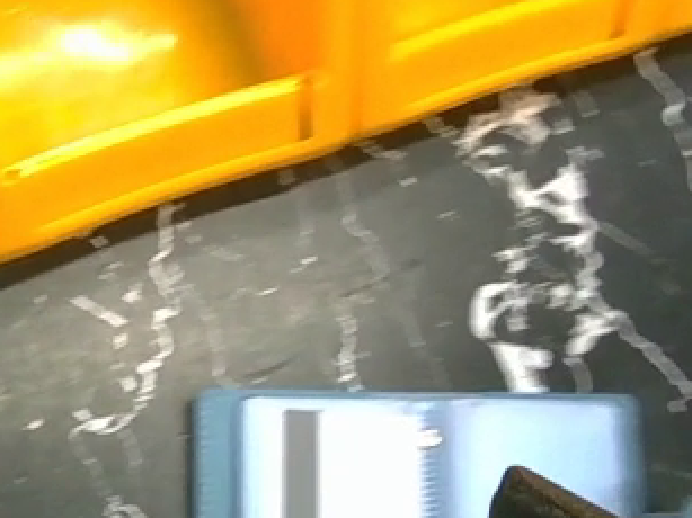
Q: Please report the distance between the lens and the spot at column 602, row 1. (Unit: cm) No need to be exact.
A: approx. 34 centimeters
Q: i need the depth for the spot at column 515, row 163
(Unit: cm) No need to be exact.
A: approx. 37 centimeters
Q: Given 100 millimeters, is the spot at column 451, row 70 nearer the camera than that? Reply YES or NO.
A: NO
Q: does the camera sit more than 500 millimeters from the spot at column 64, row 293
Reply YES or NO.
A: NO
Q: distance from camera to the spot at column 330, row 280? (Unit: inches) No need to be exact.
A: approx. 13 inches
